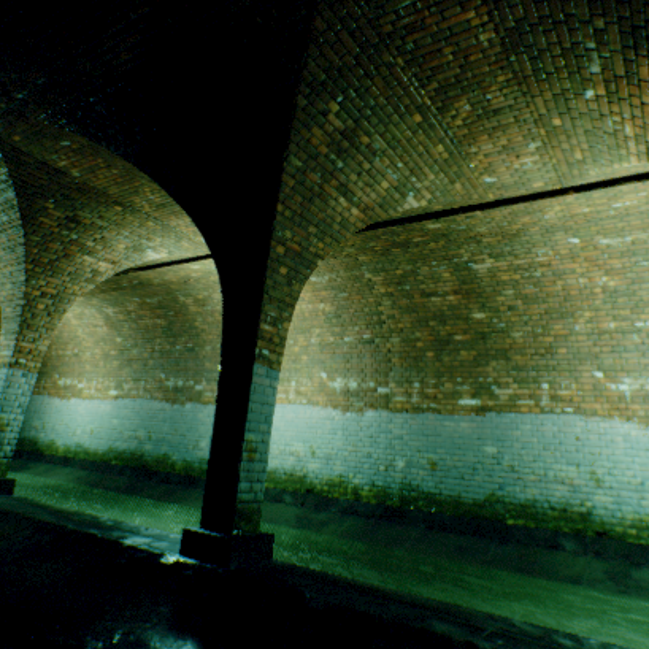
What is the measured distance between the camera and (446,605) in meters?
4.28

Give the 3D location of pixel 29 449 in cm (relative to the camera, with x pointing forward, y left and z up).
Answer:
(1608, 910, -375)

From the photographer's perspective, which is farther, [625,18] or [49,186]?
[49,186]

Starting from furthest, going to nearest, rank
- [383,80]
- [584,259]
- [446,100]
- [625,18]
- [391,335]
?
[391,335], [584,259], [446,100], [383,80], [625,18]

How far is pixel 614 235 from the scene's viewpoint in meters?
7.08

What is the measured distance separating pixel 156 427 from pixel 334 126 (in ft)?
34.3

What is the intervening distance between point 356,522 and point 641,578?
419 cm

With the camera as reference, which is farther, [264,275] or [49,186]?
[49,186]

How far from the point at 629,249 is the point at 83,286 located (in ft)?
28.2

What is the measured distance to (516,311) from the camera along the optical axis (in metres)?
8.48

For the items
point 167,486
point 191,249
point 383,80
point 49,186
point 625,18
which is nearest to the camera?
point 625,18

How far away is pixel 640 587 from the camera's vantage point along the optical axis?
22.4 feet

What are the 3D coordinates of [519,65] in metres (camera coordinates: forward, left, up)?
(4.25, -1.72, 2.29)

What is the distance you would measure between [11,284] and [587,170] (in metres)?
8.55

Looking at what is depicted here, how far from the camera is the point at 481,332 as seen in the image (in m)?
8.90

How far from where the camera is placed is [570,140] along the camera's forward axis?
5181 mm

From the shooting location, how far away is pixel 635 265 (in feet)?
24.0

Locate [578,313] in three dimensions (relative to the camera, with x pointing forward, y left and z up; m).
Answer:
(8.02, -3.95, 0.22)

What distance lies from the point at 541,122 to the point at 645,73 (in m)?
1.31

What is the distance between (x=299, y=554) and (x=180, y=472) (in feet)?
16.8

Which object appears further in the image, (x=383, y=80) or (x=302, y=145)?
(x=302, y=145)

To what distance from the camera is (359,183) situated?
562 centimetres

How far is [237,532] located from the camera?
5.02 meters
